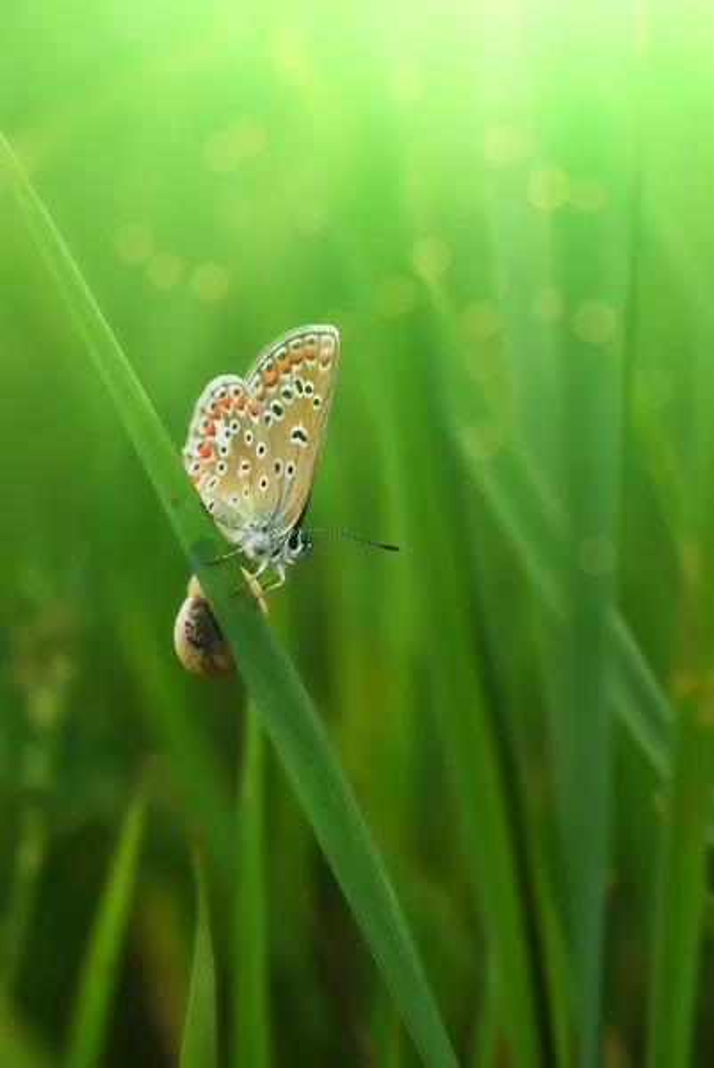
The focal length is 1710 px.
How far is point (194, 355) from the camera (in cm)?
16.4
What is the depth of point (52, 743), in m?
0.145
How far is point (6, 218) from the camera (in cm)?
15.3
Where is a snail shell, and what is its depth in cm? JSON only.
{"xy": [203, 634], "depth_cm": 12.0}
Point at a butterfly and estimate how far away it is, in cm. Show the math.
Pixel: (264, 447)
Opposite edges: (253, 575), (292, 330)
Size in the image = sqrt((292 - 253)^2 + (575 - 330)^2) = 248 px
Actual size: about 1.9 cm
Distance from the camera = focal length * actual size / size in the image = 1710 * 1.9 / 248 = 13.1 cm
